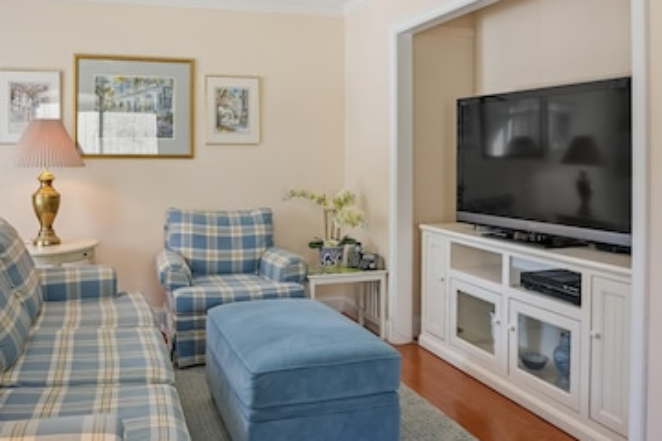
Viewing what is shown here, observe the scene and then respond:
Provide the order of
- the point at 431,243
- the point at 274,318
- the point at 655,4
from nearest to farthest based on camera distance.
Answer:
1. the point at 655,4
2. the point at 274,318
3. the point at 431,243

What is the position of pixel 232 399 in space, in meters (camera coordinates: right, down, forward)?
(-0.42, 0.74, 2.40)

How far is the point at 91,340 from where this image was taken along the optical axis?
8.03 ft

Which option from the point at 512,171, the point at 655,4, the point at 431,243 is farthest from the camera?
the point at 431,243

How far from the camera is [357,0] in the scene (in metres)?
4.25

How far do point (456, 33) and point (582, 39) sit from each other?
1035 mm

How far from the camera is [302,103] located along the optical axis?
4.51 metres

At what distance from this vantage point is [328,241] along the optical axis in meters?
4.31

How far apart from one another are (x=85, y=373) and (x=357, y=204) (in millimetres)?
2696

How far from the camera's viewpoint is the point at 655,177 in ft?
7.06

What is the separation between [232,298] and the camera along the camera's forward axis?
3.41 metres

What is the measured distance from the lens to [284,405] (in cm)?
223

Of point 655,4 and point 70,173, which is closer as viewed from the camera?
point 655,4

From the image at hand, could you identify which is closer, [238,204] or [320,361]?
[320,361]

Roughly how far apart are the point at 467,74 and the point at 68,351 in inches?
124

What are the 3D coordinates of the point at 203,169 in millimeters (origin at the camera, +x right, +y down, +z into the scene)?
(-992, -394, 4268)

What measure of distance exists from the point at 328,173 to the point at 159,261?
1580mm

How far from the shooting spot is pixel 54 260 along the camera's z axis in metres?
3.51

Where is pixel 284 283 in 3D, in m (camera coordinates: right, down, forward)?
(-0.31, 0.39, 3.63)

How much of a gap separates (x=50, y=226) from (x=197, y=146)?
3.97 feet

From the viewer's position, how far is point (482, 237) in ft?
10.8

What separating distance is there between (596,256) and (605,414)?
67 cm

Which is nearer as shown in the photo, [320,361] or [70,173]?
[320,361]
